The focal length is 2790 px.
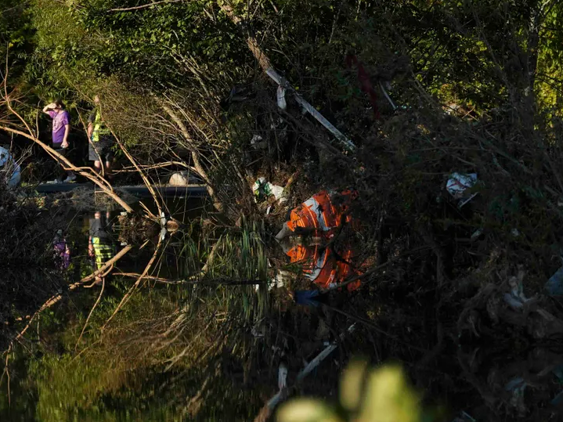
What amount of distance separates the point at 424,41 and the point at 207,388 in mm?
19072

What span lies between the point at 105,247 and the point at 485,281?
19.0 m

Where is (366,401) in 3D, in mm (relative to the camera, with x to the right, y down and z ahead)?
(89, 198, 2906)

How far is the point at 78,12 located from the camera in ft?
140

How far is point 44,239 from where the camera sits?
3602 cm

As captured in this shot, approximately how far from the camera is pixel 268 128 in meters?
35.1

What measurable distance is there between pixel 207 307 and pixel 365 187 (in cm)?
248

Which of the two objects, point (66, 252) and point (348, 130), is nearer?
point (348, 130)

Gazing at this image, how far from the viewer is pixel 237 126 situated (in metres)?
36.4

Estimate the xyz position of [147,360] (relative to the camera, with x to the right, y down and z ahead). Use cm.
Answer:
(-107, 119, 2223)

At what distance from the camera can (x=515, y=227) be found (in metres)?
24.2

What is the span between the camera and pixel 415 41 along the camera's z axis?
38536mm

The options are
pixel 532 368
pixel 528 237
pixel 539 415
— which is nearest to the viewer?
pixel 539 415

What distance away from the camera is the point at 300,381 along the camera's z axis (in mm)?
19890

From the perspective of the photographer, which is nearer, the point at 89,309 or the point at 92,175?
the point at 89,309

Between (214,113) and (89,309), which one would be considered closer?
(89,309)

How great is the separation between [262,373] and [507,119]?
538 cm

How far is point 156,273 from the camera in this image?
3518cm

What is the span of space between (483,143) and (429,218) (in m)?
2.17

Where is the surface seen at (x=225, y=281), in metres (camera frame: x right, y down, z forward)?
(-0.64, 0.82, 32.33)

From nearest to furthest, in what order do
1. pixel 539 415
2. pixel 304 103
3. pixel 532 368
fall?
1. pixel 539 415
2. pixel 532 368
3. pixel 304 103

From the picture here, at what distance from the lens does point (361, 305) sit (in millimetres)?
28119

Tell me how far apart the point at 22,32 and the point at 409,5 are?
36210 mm
